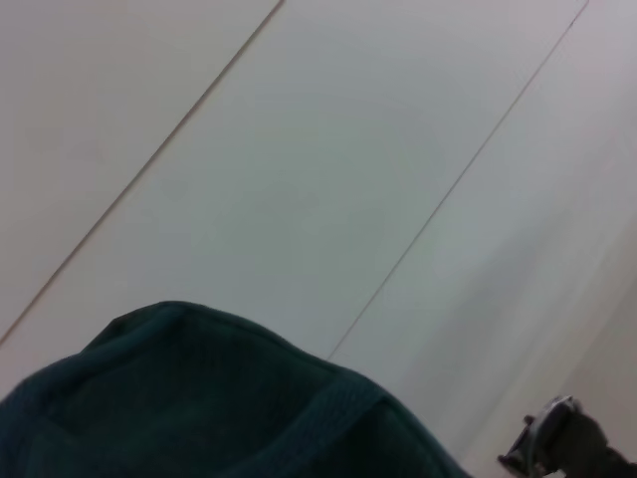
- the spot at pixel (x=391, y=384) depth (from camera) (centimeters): 89.7
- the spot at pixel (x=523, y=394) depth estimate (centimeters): 139.6
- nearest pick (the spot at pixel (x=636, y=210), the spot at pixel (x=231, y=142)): spot at pixel (x=231, y=142)
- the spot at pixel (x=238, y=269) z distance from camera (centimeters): 56.2
